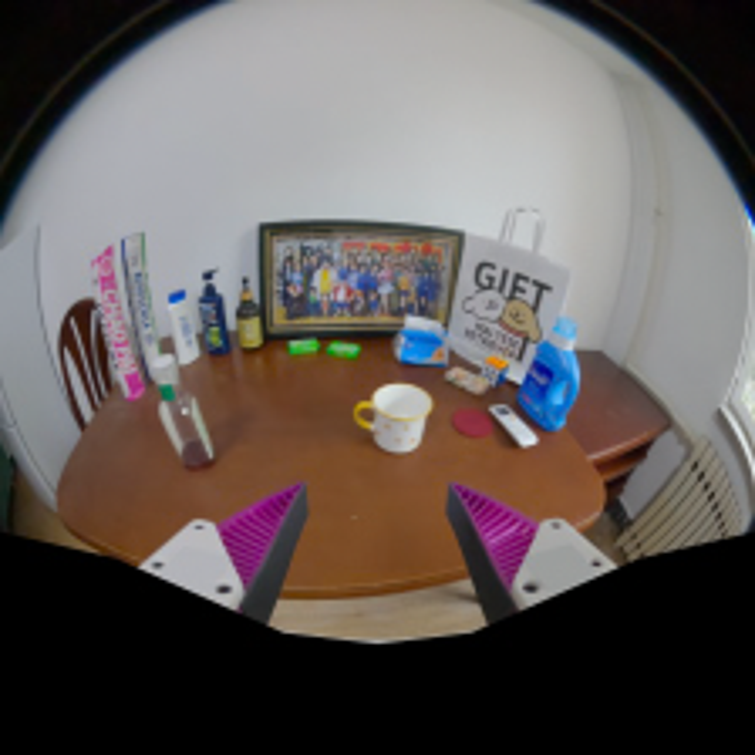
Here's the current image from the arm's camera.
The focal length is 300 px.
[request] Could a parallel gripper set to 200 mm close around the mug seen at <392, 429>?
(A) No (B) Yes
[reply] B
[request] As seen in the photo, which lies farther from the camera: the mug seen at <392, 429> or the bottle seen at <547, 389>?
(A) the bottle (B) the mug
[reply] A
